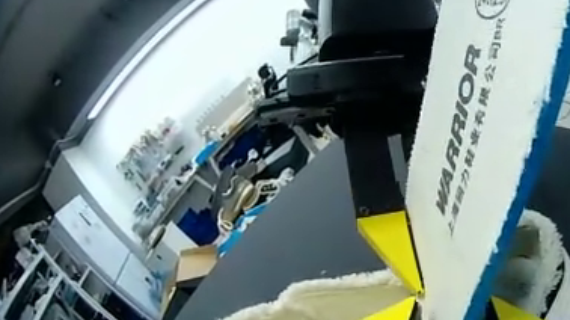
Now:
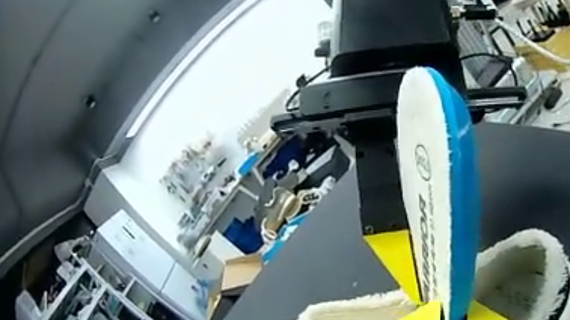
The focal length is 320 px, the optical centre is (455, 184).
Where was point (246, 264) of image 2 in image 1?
[201, 256]
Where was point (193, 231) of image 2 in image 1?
[148, 221]
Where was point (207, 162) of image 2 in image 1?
[165, 149]
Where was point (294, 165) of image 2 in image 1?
[254, 154]
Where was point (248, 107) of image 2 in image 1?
[208, 95]
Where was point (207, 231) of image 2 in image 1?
[161, 221]
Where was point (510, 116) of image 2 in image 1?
hidden
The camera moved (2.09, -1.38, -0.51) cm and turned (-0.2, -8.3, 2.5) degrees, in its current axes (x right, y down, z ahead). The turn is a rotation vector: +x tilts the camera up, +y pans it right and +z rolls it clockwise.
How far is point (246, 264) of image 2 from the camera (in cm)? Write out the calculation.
Same point in image 1: (201, 256)
Lens distortion: too large to triangulate
Estimated depth ≈ 122.7 cm
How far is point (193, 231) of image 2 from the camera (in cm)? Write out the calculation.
Same point in image 1: (148, 221)
Lens distortion: too large to triangulate
Estimated depth ≈ 321.5 cm
